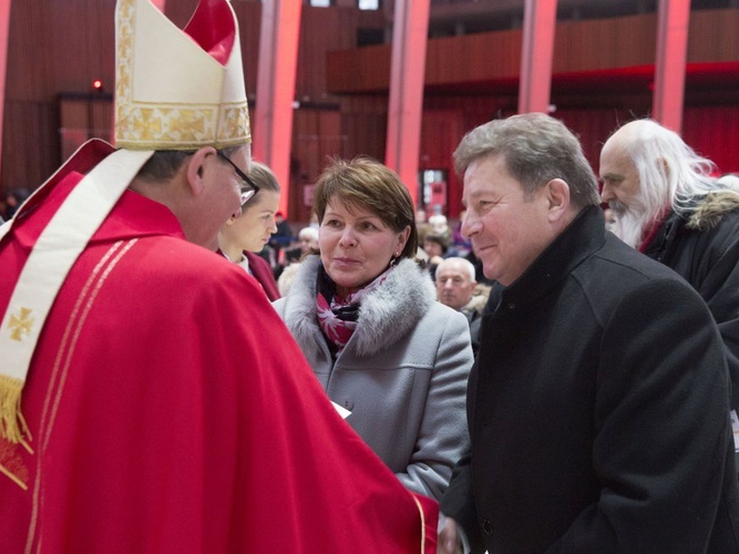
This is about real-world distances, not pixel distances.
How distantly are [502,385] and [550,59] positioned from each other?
13.5m

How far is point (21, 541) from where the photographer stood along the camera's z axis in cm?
142

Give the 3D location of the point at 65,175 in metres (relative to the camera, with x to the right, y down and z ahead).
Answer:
(-0.57, -0.19, 1.64)

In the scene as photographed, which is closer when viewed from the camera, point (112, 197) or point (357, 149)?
point (112, 197)

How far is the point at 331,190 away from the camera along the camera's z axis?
7.74 ft

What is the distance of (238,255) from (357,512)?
184 cm

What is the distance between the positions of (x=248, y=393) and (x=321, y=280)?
1.01 m

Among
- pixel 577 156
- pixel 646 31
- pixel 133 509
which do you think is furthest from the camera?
pixel 646 31

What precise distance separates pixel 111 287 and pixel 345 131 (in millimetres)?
17641

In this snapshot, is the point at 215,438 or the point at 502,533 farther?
the point at 502,533

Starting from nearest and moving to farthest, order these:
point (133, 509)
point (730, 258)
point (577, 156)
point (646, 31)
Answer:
point (133, 509) < point (577, 156) < point (730, 258) < point (646, 31)

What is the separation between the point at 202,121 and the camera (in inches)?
62.4

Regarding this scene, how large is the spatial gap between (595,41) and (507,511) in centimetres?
1652

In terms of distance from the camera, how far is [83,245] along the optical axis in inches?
57.3

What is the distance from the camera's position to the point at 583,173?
1675mm

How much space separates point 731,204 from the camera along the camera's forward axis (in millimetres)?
2638

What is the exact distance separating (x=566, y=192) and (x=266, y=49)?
12.7 meters

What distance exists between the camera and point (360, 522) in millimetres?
1582

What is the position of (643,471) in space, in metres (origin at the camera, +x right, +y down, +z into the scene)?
(0.46, 0.32, 1.44)

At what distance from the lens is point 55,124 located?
16.8 metres

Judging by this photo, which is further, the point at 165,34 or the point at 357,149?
the point at 357,149

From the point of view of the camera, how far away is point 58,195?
1.57 meters

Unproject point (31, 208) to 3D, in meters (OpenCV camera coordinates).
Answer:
(-0.63, -0.13, 1.61)
